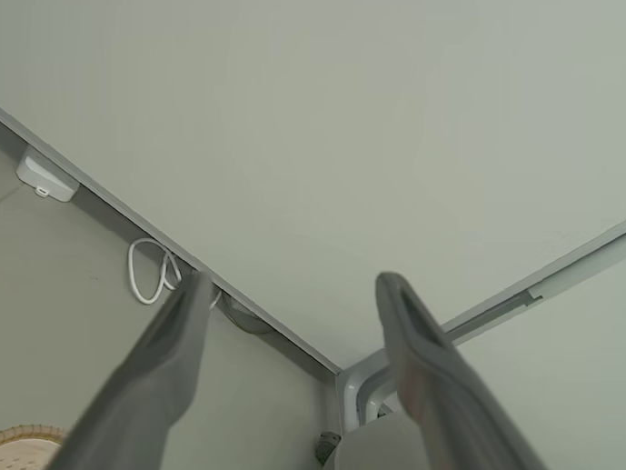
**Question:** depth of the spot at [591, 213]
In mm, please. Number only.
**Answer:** 749

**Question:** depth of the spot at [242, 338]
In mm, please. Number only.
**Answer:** 901

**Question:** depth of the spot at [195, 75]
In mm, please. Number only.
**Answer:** 641

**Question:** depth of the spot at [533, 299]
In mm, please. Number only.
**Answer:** 852

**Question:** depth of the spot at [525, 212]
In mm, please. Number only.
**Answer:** 750

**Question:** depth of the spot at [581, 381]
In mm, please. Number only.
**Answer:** 969

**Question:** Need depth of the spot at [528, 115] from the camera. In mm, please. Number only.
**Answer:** 663

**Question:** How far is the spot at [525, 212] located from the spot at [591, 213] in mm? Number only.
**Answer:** 114

